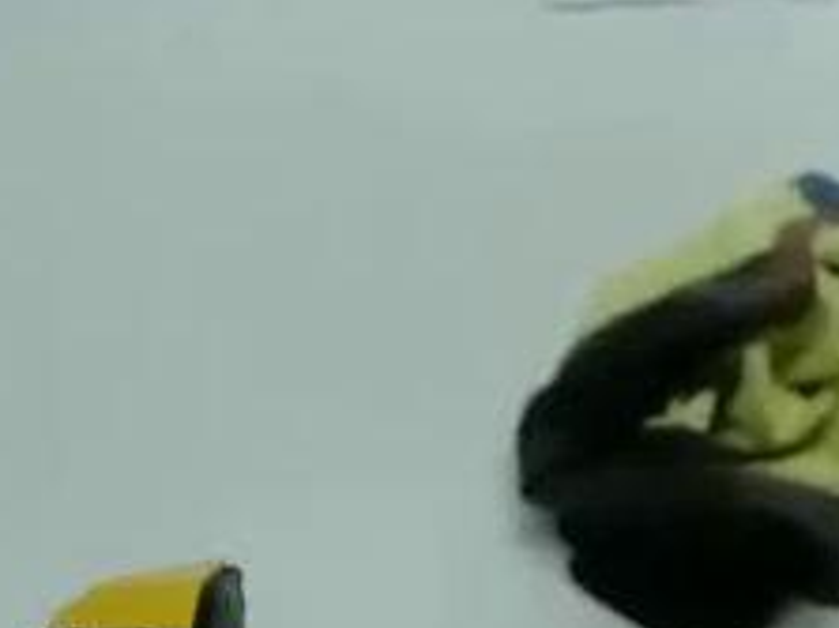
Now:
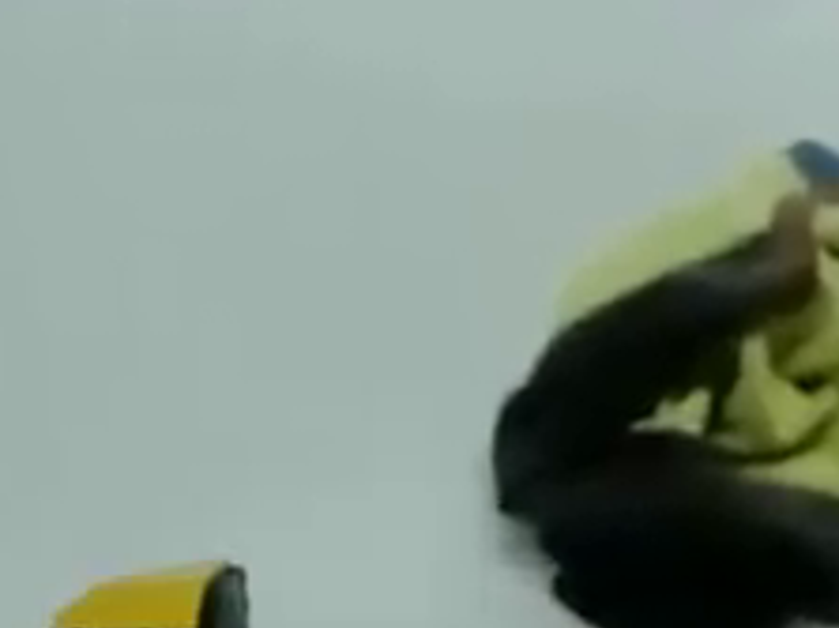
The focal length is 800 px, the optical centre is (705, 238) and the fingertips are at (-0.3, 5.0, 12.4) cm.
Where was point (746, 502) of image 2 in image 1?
[750, 496]
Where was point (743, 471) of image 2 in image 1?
[746, 468]
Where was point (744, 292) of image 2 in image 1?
[747, 305]
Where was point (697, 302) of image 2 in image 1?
[704, 315]
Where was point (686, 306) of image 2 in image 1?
[694, 318]
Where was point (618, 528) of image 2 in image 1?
[631, 516]
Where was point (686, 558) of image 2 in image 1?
[692, 544]
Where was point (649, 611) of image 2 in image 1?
[655, 592]
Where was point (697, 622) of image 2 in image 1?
[699, 603]
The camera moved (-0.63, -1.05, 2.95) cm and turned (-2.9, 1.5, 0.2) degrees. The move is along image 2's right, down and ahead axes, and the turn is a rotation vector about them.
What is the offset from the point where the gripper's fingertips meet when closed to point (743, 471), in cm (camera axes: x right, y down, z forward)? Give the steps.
Same point in image 1: (746, 468)
Lens distortion: small
Corrected for the turn = (746, 468) rotated by (2.9, -1.5, -0.2) degrees = (725, 424)
Parallax in y = 424 - 471 = -47 px
Pixels from centre = 424 - 238 = 186 px
Depth = (focal length * move down - pixels from centre * move ahead) / parallax = (800 * (-1.05) - 186 * 2.95) / (-47) = (-840 - 548.7) / (-47) = -1388.7 / (-47) = 29.5 cm
Right of the camera ~ 1.4 cm
Down from the camera ~ 8.9 cm
From the fingertips = (right, down, depth) - fingertips = (1.4, 8.9, 29.5) - (-0.3, 5.0, 12.4) = (1.7, 3.9, 17.1) cm
Between the fingers? no
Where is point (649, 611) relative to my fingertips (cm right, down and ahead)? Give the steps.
Same point in image 1: (655, 592)
Lens distortion: significant, but it mostly cancels in the depth
Corrected for the turn = (655, 592) rotated by (2.9, -1.5, -0.2) degrees = (636, 545)
Parallax in y = 545 - 611 = -66 px
Pixels from centre = 545 - 238 = 307 px
Depth = (focal length * move down - pixels from centre * move ahead) / parallax = (800 * (-1.05) - 307 * 2.95) / (-66) = (-840 - 905.65) / (-66) = -1745.65 / (-66) = 26.4 cm
Right of the camera ~ -2.0 cm
Down from the camera ~ 13.3 cm
From the fingertips = (right, down, depth) - fingertips = (-2.0, 13.3, 26.4) - (-0.3, 5.0, 12.4) = (-1.7, 8.3, 14.0) cm
Between the fingers? no
